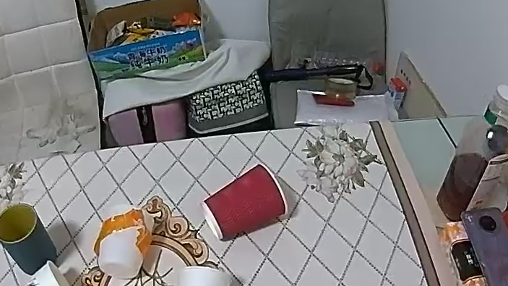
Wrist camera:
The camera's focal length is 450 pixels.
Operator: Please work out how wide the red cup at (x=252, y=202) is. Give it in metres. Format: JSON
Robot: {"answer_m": 0.078}
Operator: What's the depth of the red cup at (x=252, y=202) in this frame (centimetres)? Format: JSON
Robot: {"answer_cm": 62.5}
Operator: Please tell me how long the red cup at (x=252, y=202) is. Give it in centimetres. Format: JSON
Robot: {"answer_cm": 11.6}
